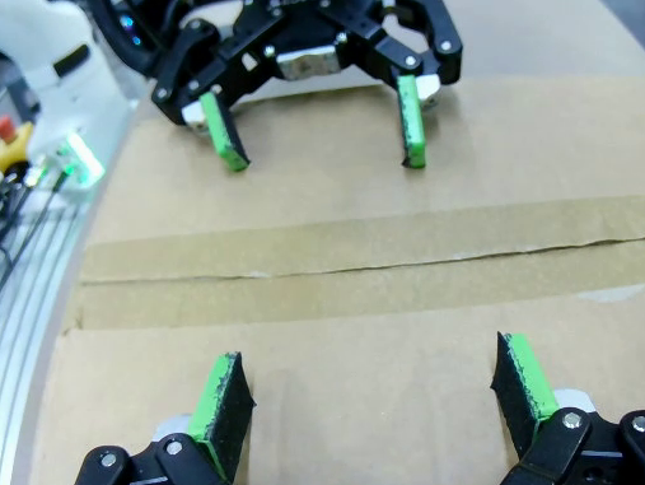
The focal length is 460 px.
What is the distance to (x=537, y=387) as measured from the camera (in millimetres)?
107

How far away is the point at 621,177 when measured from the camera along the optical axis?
0.614ft

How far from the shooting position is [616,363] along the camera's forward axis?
0.137 meters

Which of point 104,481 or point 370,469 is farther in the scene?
point 370,469

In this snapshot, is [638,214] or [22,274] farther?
[22,274]

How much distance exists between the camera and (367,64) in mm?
225

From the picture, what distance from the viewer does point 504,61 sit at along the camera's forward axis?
433 mm

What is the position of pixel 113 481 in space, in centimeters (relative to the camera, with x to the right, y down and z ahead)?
(-4.5, 5.1, 8.3)

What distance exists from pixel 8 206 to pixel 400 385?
0.714m

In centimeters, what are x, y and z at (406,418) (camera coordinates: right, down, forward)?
(2.7, 5.7, 14.1)

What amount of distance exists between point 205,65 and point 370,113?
0.317 feet

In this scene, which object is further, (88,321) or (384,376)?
(88,321)

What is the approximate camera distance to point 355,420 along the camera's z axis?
0.472ft

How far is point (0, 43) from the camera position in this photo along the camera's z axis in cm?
40.5

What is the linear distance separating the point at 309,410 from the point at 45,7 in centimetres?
52.1

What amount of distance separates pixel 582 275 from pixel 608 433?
88mm

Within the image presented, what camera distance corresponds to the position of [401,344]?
159 millimetres

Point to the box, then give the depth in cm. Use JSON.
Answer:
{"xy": [364, 317], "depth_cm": 16.8}
